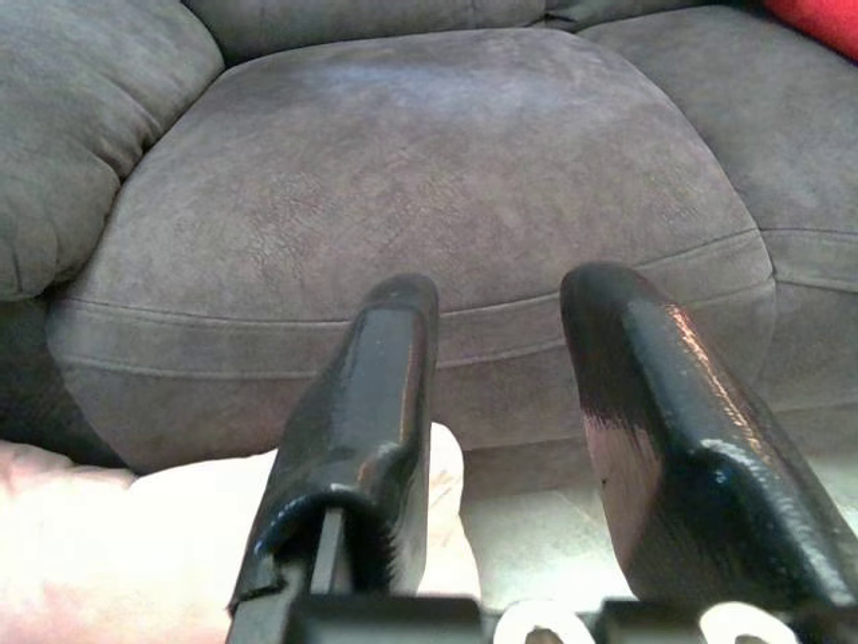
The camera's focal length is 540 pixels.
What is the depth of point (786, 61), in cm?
49.6
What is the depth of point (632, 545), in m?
0.074
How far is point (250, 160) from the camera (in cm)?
41.3
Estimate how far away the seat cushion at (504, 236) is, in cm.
37.5
